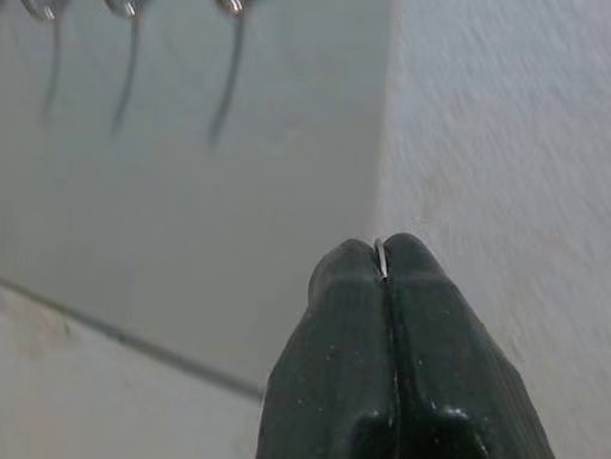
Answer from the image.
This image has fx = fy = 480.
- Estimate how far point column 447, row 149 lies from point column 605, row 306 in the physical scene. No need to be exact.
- 0.06 m
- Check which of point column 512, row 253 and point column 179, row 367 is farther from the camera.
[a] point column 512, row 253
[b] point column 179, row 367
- b
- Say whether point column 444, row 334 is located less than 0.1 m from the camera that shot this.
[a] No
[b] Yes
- b
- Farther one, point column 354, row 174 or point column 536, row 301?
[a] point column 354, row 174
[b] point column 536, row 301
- a
